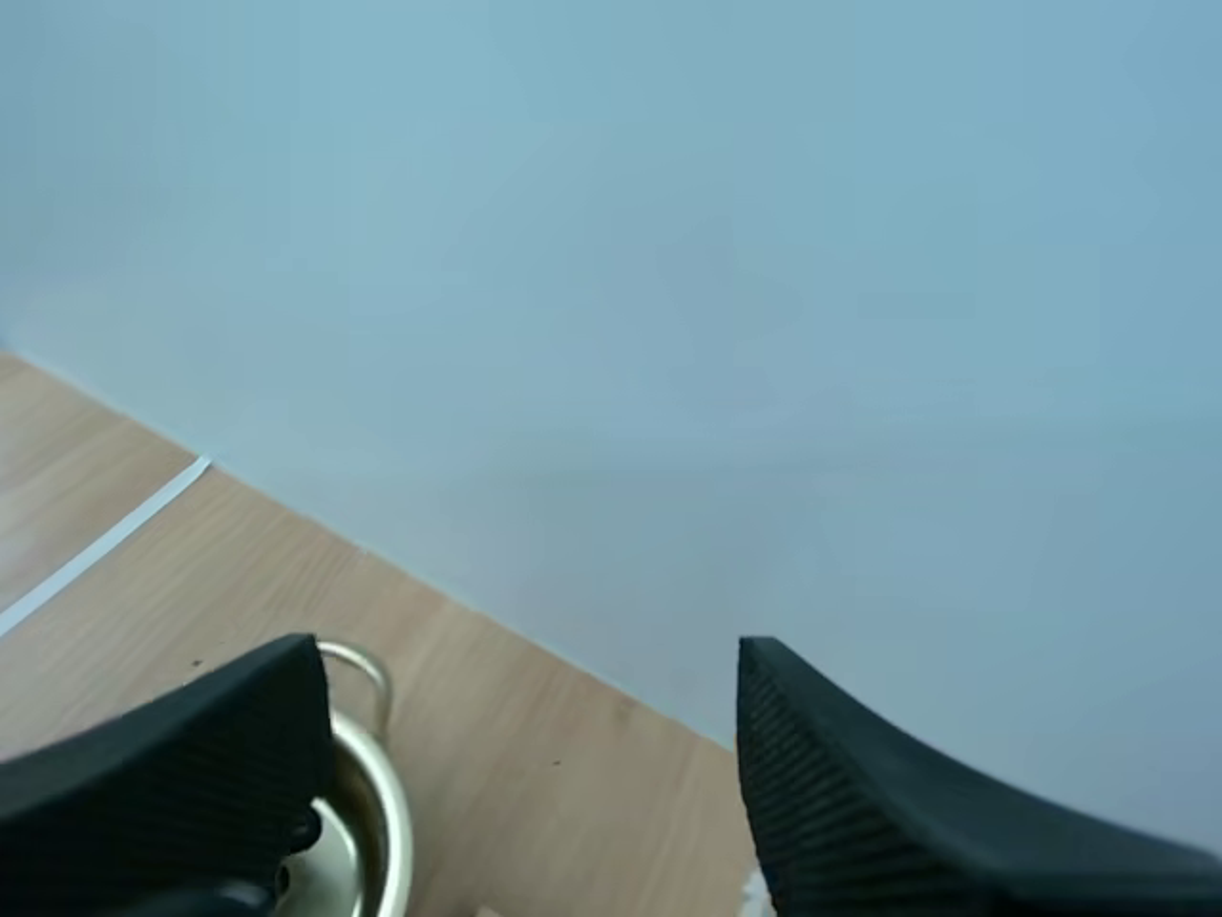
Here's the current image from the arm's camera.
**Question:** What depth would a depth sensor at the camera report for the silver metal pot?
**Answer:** around 0.352 m

